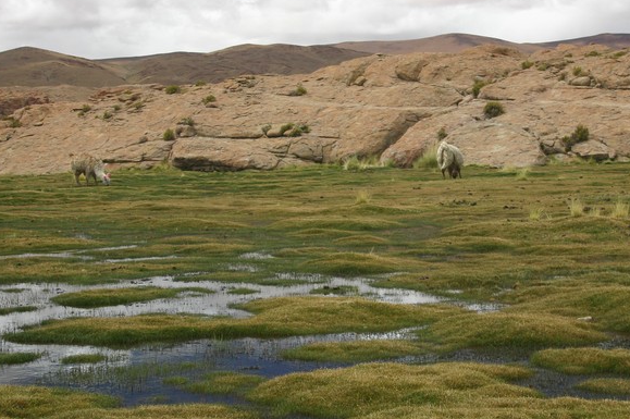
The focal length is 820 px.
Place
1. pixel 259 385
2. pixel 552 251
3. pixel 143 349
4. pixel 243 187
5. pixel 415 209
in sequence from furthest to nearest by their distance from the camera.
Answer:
pixel 243 187
pixel 415 209
pixel 552 251
pixel 143 349
pixel 259 385

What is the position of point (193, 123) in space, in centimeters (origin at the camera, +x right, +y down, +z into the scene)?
(-1049, -742, 7129)

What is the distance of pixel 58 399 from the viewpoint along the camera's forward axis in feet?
34.1

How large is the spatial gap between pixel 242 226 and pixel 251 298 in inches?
453

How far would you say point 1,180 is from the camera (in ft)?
182

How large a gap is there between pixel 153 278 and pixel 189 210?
549 inches

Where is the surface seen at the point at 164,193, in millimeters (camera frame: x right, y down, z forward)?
(-7530, -827, 41719)

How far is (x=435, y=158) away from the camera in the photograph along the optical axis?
5255 cm

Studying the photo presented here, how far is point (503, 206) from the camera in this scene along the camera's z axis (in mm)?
30222

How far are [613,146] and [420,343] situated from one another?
41.6m

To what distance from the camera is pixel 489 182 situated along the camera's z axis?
39152mm

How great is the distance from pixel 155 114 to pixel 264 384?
69654 mm

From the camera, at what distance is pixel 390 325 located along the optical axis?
1416 centimetres

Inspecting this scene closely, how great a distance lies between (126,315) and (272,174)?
1422 inches

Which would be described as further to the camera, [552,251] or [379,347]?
[552,251]

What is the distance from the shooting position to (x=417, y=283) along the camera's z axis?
1772 cm

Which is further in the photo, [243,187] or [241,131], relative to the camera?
[241,131]

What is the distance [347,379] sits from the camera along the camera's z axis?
34.8ft

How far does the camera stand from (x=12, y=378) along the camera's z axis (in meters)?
11.7

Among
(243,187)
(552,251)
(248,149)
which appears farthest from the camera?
(248,149)

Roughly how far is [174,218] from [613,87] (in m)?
43.8

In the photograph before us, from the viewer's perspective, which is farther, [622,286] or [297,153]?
[297,153]

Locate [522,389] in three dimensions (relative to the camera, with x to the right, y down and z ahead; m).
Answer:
(2.59, 2.24, 10.22)
